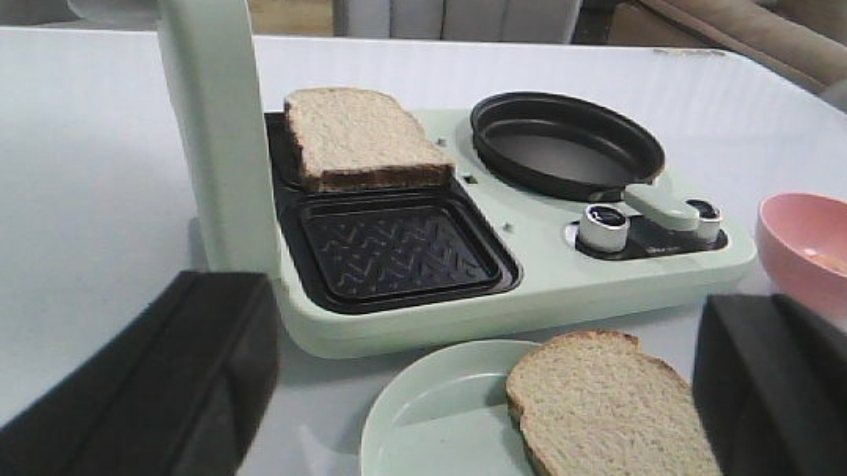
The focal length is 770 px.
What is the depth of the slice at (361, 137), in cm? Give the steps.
Real size ≈ 9.9 cm
Endpoints: (292, 140), (424, 135)
Apparent size = √((424 − 292)² + (140 − 135)²) = 132 px
Distance from the camera = focal length × real size / apparent size = 770 × 9.9 / 132 = 57.8 cm
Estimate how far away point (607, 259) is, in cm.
51.7
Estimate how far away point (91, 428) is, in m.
0.074
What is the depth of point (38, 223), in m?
0.533
